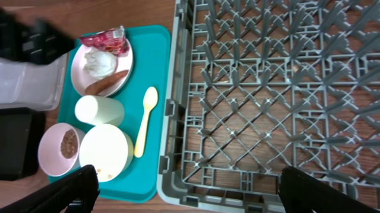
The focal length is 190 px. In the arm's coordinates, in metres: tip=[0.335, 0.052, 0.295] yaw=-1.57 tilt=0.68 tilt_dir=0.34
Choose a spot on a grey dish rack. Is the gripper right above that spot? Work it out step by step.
Grey dish rack: at (267, 89)
Where the gripper would land: (227, 153)
Gap right in the picture: about 0.081 m
Gap up in the picture: about 0.124 m
Picture right, in the arm's axes = (cos(yaw), sin(yaw)) = (cos(-1.57), sin(-1.57)) = (0.001, -1.000)
Picture up, in the arm's axes = (-sin(yaw), cos(yaw)) = (1.000, 0.001)
Move = gap right * picture right + gap up * picture up = 0.081 * (0.001, -1.000) + 0.124 * (1.000, 0.001) = (0.124, -0.081) m
Target = tip + move = (0.335, 0.052) + (0.124, -0.081) = (0.459, -0.029) m
Distance to move = sqrt(0.124^2 + (-0.081)^2) = 0.148 m
Lined up (within 0.02 m)? 0.148 >= 0.02, so no
